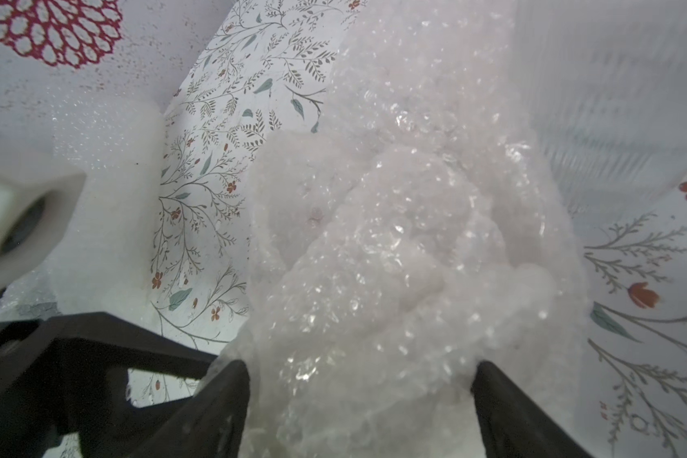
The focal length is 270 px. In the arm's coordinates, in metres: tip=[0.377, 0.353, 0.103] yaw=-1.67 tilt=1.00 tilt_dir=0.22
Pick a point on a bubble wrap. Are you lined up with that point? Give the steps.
Bubble wrap: pixel (397, 236)
Where the gripper would land if lowered vertically: (424, 376)
Offset right in the picture ~ 0.017 m (measured parallel to the ground, though from here the point appears left of the landing spot)
Offset up in the picture ~ 0.045 m
Picture right, in the arm's axes = (cos(yaw), sin(yaw)) = (cos(-1.67), sin(-1.67)) = (-0.099, -0.995)
Picture up, in the arm's axes = (-sin(yaw), cos(yaw)) = (0.995, -0.099)
Move = offset right * picture right + offset up * picture up = 0.017 * (-0.099, -0.995) + 0.045 * (0.995, -0.099) = (0.043, -0.021) m
New position = tip + move = (0.377, 0.353) + (0.043, -0.021) = (0.420, 0.332) m
Distance to move = sqrt(0.043**2 + (-0.021)**2) = 0.048 m
Lined up (within 0.02 m)? 0.048 >= 0.02, so no
